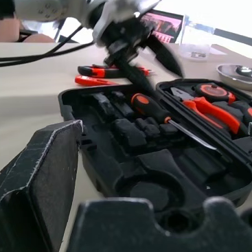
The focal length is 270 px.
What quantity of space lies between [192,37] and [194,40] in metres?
0.011

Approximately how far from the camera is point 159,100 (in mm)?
381

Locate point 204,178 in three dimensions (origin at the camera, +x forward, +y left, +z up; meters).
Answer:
(0.263, -0.077, -0.052)

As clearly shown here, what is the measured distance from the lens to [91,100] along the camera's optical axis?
0.382m

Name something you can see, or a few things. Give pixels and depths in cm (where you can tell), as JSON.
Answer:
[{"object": "orange-and-black-handled screwdriver", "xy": [165, 117], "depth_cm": 34.2}, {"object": "orange-and-black utility knife", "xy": [112, 70]}, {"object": "slim orange tester screwdriver", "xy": [97, 81]}]

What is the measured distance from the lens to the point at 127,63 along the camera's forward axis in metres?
0.347

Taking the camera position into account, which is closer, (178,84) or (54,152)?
(54,152)

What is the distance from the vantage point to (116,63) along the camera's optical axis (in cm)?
34.7

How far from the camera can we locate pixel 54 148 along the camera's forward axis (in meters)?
0.074

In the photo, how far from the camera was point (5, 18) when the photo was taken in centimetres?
32.0

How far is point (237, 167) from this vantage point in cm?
26.6

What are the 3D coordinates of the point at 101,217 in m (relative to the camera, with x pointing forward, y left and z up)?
(0.048, 0.004, -0.016)

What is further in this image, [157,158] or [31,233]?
[157,158]

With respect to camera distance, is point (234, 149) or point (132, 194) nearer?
point (132, 194)

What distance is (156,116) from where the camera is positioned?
0.345m

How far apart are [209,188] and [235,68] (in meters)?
0.466

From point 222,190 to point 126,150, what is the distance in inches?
4.17

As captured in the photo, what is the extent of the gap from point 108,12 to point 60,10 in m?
0.067
